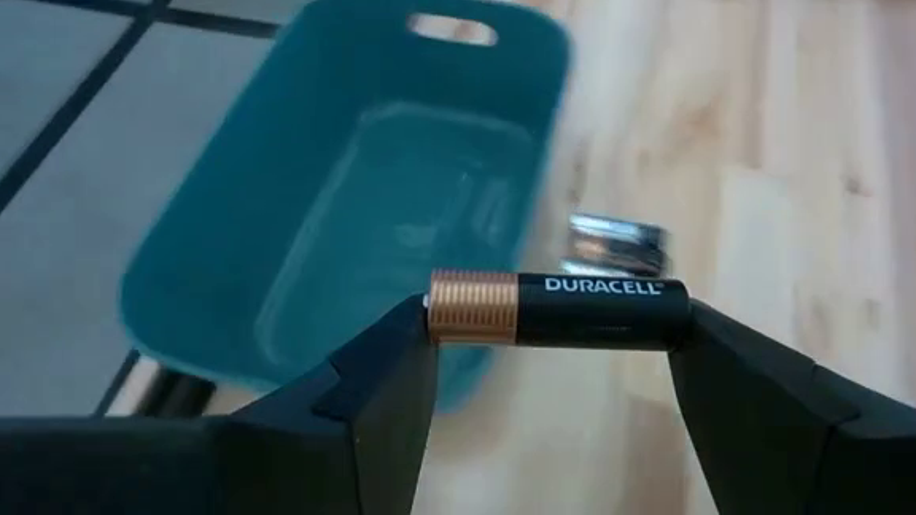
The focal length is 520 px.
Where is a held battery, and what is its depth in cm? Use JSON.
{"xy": [554, 307], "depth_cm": 9.2}
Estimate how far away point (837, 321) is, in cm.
25.7
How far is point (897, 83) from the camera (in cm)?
33.2
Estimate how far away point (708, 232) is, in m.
0.28
